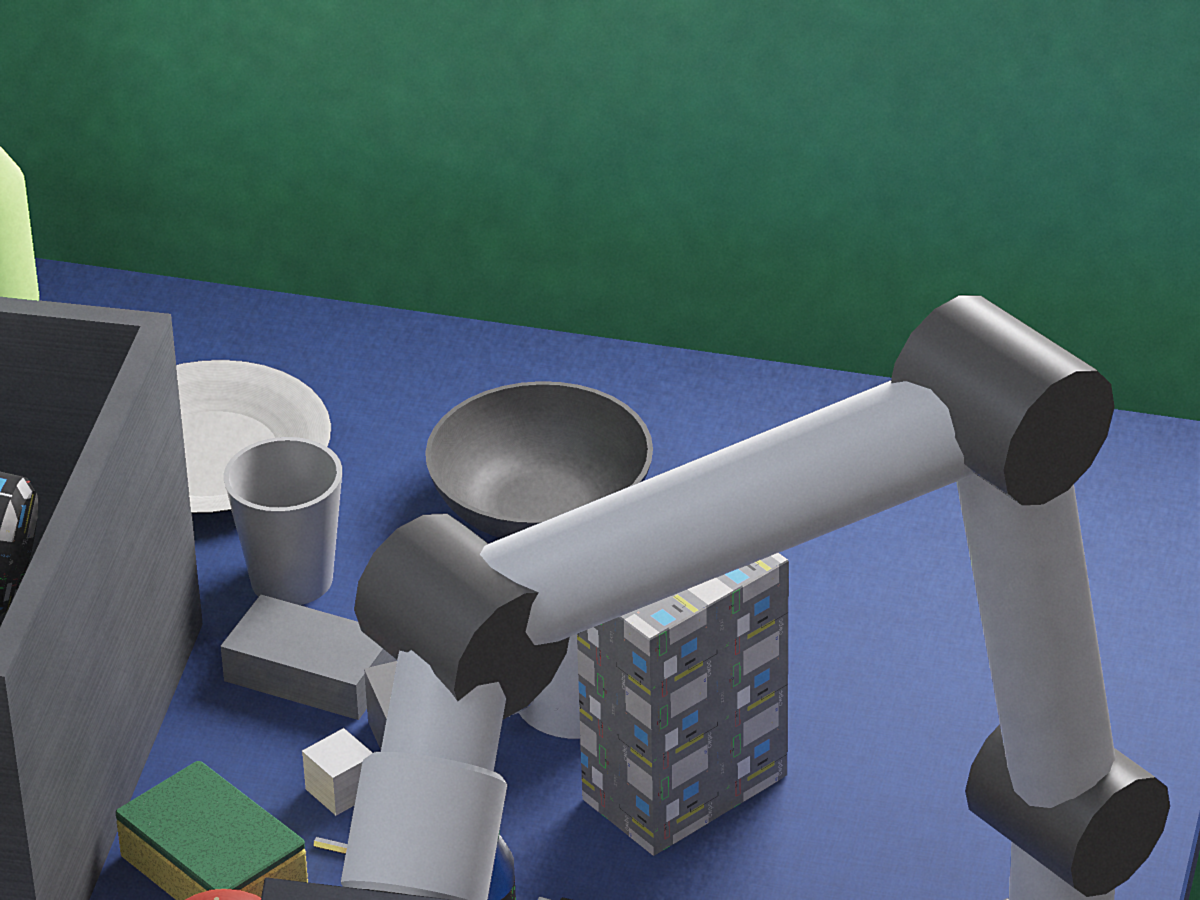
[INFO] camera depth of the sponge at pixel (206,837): 2.31 m
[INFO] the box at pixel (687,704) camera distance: 2.29 m
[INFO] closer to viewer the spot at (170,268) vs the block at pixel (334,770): The block at pixel (334,770)
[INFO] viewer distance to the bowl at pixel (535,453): 2.60 m
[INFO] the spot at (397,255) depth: 2.82 m
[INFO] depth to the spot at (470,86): 2.73 m
